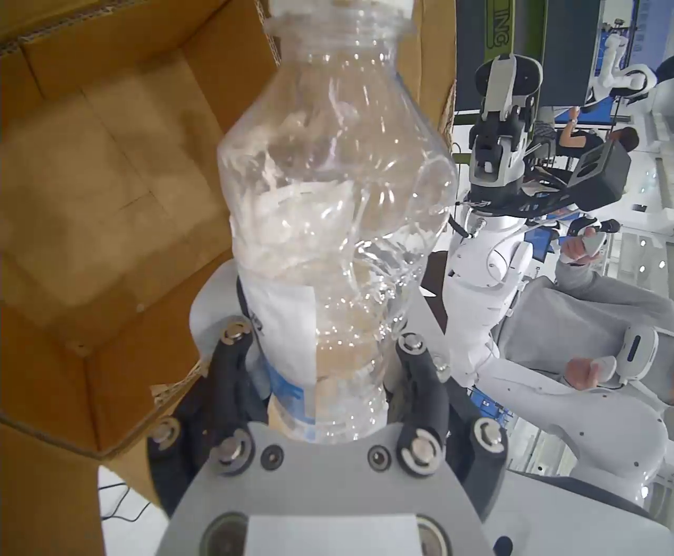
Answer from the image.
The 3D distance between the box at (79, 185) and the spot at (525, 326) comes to 1023 mm.
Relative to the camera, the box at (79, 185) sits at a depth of 232 mm.
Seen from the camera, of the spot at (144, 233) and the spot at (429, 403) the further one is the spot at (144, 233).
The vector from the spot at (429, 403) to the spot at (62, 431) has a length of 254 mm.
